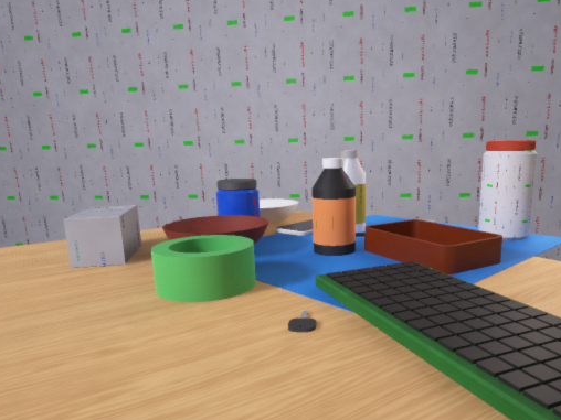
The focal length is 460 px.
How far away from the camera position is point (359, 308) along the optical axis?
404mm

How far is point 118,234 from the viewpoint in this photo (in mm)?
631

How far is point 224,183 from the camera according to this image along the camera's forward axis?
767 mm

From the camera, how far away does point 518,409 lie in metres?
0.235

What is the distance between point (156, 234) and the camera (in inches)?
33.59

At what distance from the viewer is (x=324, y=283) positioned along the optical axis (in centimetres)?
47.6

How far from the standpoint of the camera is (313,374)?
0.308m

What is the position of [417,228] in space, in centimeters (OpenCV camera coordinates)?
(21.4, 3.0, 69.7)

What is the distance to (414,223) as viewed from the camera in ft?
2.292

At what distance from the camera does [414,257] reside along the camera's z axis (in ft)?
1.849
